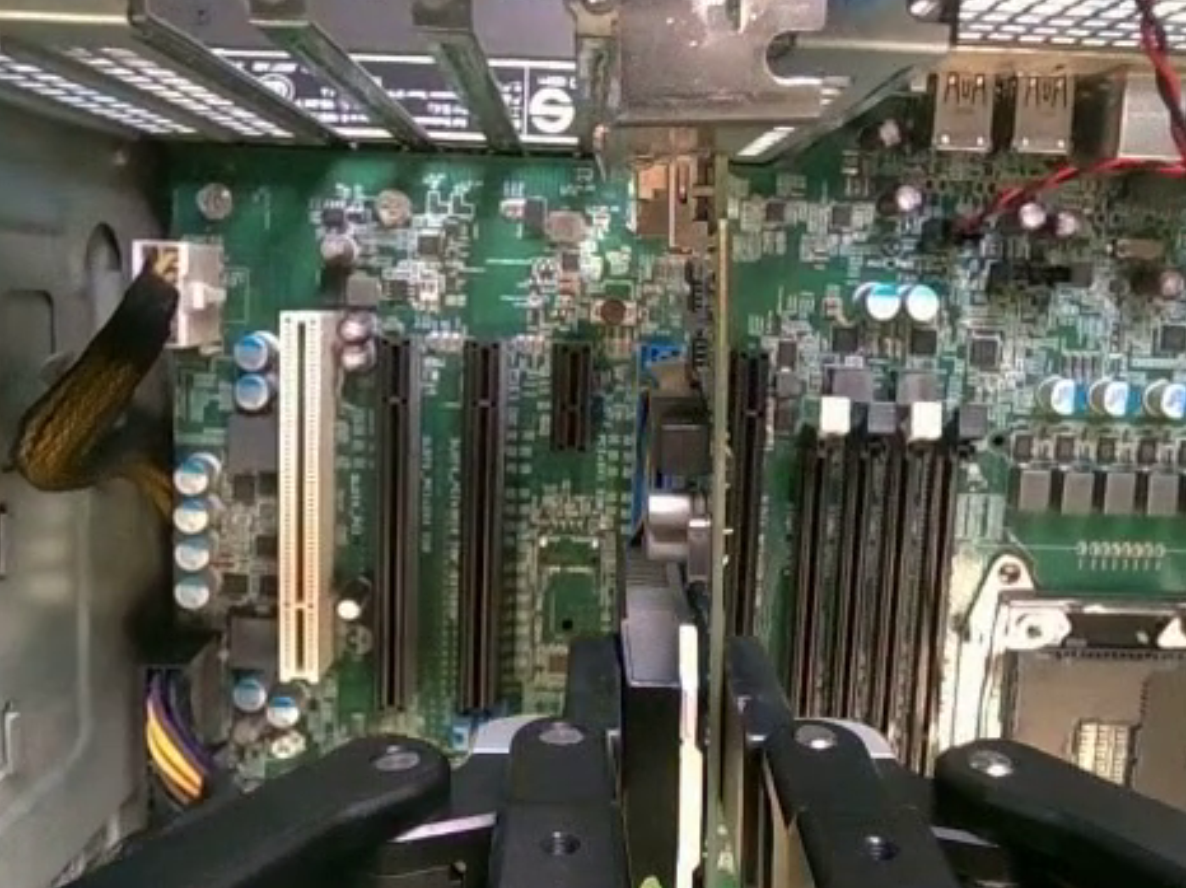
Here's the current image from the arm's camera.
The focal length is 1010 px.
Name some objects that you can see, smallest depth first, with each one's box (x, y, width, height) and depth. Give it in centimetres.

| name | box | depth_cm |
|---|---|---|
| yellow and black cable | [10, 267, 168, 247] | 17.2 |
| yellow and black cable | [145, 679, 64, 128] | 20.8 |

